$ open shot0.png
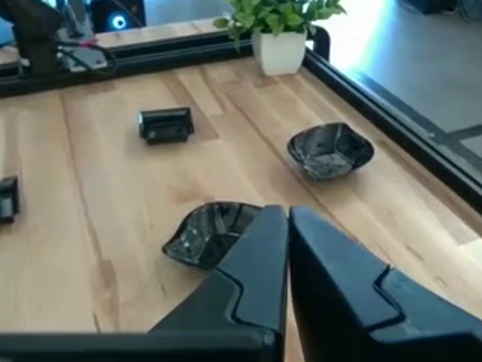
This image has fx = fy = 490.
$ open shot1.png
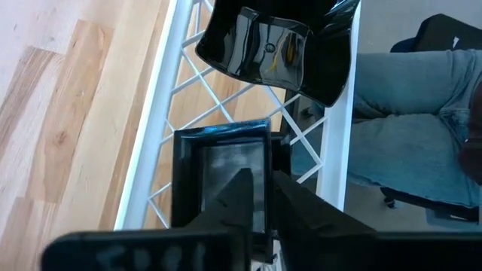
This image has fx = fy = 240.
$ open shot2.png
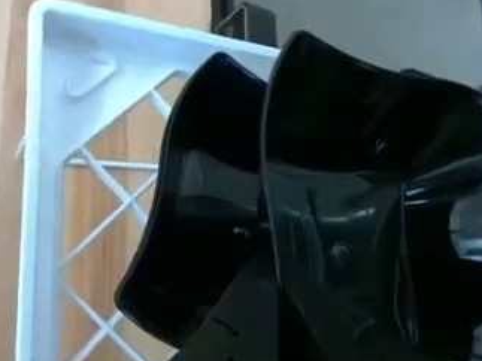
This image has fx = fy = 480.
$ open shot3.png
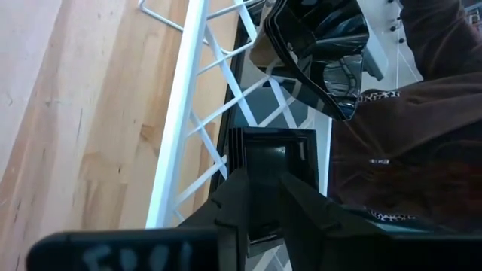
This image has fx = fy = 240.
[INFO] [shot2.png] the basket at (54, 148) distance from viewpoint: 0.156m
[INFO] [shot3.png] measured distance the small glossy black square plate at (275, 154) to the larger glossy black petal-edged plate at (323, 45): 0.080m
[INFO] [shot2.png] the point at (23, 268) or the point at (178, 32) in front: The point at (23, 268)
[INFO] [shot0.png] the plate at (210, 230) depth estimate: 0.433m
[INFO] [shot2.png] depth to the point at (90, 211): 0.301m
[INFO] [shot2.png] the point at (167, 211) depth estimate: 0.130m
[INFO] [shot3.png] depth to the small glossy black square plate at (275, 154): 0.140m
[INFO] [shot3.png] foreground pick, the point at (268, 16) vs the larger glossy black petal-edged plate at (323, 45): The point at (268, 16)
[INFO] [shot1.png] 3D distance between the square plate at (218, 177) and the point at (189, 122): 0.153m
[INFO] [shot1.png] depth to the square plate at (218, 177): 0.142m
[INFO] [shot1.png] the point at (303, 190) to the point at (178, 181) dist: 0.075m
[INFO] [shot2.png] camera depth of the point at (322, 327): 0.073m
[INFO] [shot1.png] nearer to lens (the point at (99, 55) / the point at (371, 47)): The point at (99, 55)
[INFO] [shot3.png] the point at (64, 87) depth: 0.208m
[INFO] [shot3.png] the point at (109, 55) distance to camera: 0.233m
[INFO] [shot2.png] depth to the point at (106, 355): 0.285m
